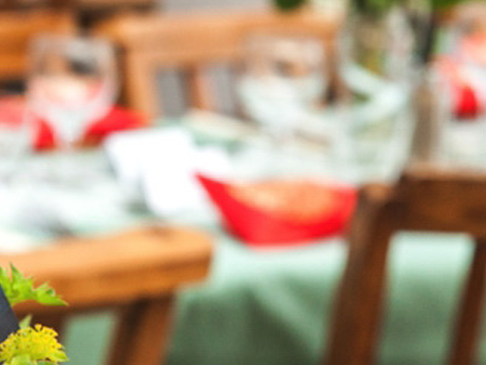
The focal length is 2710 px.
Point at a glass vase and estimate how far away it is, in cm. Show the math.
Location: (375, 92)
Endpoints: (368, 180), (383, 12)
Size in the image = sqrt((383 - 368)^2 + (180 - 12)^2) = 169 px
Actual size ≈ 18.4 cm
Distance from the camera = focal length * actual size / size in the image = 2710 * 18.4 / 169 = 295.1 cm
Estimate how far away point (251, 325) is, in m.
2.519
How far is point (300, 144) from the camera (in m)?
3.019
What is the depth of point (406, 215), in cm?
221.5
